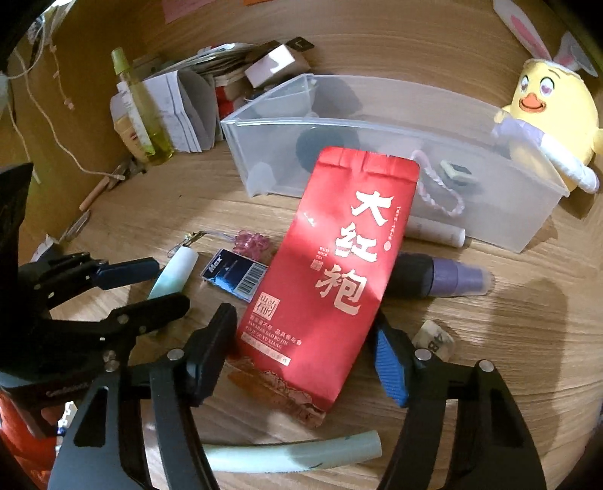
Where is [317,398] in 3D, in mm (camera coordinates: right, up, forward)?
(8, -60, 80)

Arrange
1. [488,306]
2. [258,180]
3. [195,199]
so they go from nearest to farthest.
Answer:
[488,306], [258,180], [195,199]

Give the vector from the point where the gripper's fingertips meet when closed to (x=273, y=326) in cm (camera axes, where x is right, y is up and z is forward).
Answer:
(-1.1, 0.4, -3.2)

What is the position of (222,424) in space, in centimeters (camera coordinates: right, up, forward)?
(-4.1, -9.6, 9.8)

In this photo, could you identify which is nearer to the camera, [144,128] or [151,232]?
[151,232]

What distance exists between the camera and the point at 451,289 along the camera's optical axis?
0.112 metres

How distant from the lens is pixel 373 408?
9.5 cm

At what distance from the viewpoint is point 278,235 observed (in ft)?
0.580

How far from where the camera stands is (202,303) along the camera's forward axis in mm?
149

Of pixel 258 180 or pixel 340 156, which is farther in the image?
pixel 258 180

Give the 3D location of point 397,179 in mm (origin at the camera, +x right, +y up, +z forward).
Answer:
(47, 33, 98)

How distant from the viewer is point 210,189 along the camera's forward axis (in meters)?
0.233

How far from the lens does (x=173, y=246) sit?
18.9cm

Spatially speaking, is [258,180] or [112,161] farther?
[112,161]

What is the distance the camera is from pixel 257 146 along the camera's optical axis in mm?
162

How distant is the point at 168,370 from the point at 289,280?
6.4cm

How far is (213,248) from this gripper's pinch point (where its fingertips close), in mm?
93

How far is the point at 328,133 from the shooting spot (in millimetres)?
132

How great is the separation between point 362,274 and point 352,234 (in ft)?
0.061

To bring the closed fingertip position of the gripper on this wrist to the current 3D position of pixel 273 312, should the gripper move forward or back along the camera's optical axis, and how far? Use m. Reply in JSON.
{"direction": "back", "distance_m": 0.029}

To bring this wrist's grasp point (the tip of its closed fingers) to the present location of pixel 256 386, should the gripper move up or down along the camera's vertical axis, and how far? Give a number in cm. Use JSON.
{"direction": "down", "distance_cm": 2.5}

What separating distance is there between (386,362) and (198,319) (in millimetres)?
119

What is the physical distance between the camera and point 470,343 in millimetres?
102

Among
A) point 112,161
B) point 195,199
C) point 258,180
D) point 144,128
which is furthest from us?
point 112,161

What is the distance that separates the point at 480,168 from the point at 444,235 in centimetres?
5.5

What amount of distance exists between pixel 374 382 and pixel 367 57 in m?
0.384

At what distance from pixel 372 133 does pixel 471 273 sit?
10.3cm
